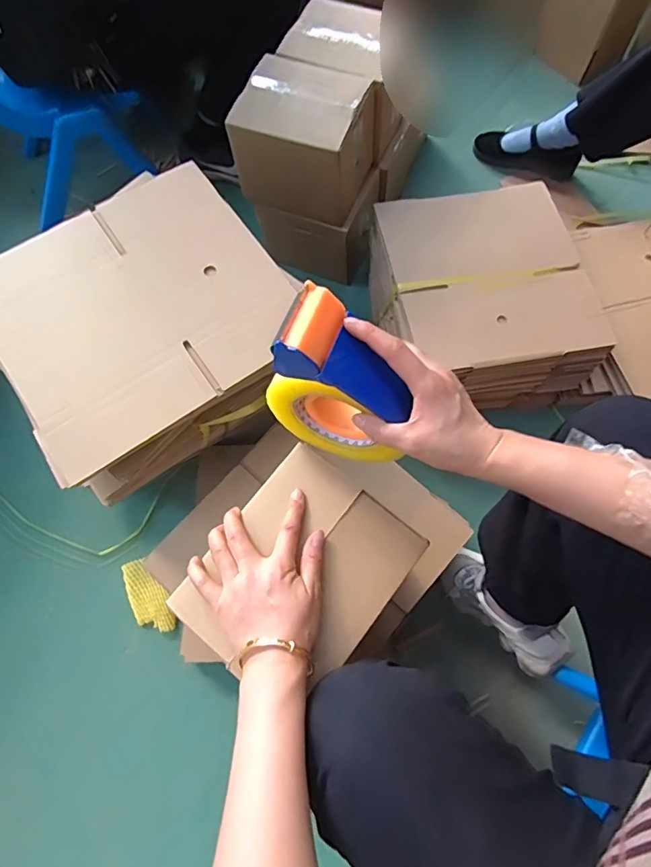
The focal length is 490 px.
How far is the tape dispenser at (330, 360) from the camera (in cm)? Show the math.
Opposite edges: (287, 313), (401, 457)
True span ≈ 15.3 cm
Span in the image = √((401 - 287)² + (457 - 313)²) = 184 px
Depth = focal length · true span / span in the image = 490 · 15.3 / 184 = 40.7 cm
